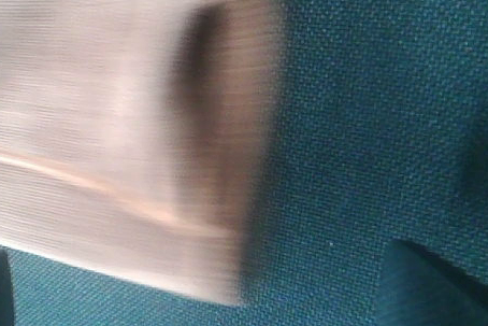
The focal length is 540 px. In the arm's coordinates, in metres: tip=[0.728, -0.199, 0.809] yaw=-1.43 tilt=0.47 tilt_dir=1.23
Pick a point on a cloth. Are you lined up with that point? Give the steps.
Cloth: at (404, 133)
Spot straight below the gripper: (273, 206)
Error right in the picture ~ 0.040 m
Error up in the picture ~ 0.028 m
Picture right, in the arm's axes = (cos(yaw), sin(yaw)) = (cos(-1.43), sin(-1.43)) = (0.140, -0.990)
Picture up, in the arm's axes = (-sin(yaw), cos(yaw)) = (0.990, 0.140)
Move = error right * picture right + error up * picture up = 0.040 * (0.140, -0.990) + 0.028 * (0.990, 0.140) = (0.033, -0.036) m
Target = tip + move = (0.728, -0.199) + (0.033, -0.036) = (0.761, -0.235) m
Length of the move = sqrt(0.033**2 + (-0.036)**2) = 0.049 m
Lined up (within 0.02 m)? 0.049 >= 0.02, so no
